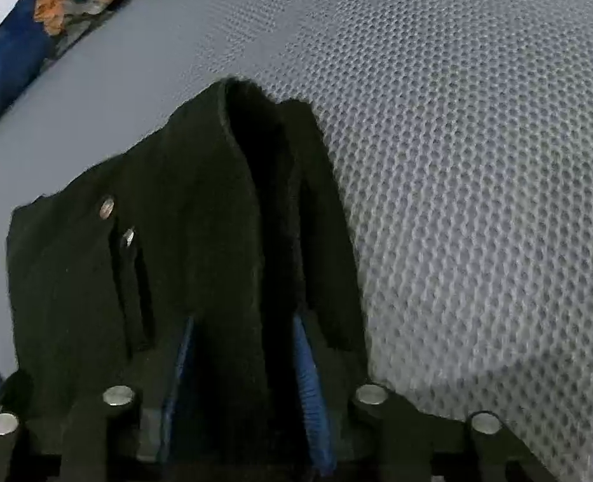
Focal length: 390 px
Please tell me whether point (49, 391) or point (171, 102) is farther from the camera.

The farther one is point (171, 102).

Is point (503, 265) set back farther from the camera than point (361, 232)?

no

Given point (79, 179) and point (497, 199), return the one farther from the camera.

Point (79, 179) is the farther one.

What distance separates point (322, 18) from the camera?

Somewhere near 22.3 cm.

